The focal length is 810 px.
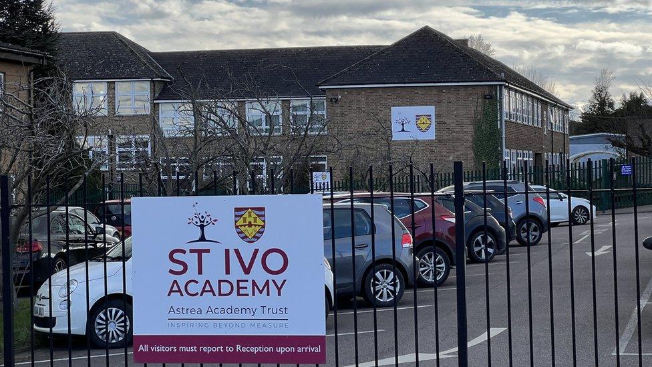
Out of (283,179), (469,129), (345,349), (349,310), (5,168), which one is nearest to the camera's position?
(345,349)

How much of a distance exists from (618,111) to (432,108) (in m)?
44.3

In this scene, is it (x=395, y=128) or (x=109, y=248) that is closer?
(x=109, y=248)

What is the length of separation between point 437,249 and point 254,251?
8515 mm

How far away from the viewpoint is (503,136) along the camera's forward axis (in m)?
39.9

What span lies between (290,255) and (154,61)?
42709 mm

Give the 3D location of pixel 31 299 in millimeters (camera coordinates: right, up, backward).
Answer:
(-2544, -1005, -6984)

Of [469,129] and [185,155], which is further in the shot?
[469,129]

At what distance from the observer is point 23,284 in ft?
52.9

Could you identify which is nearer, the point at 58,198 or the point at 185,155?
the point at 185,155

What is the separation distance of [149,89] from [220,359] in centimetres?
3968

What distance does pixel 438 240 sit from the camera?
14438mm

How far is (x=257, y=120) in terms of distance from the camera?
38.7 metres

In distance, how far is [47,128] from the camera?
12.0 metres

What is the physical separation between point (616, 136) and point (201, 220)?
50.9m

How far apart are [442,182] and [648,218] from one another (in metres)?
7.71

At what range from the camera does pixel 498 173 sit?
2992 centimetres

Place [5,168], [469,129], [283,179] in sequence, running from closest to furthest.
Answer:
[283,179] < [5,168] < [469,129]

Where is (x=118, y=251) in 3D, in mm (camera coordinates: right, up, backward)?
(-2827, -929, -11008)

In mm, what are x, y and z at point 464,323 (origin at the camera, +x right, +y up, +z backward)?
(1028, -1040, -5988)

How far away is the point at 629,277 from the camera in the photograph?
48.5 ft

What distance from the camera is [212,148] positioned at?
24344 millimetres

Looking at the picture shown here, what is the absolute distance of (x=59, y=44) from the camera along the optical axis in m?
44.6
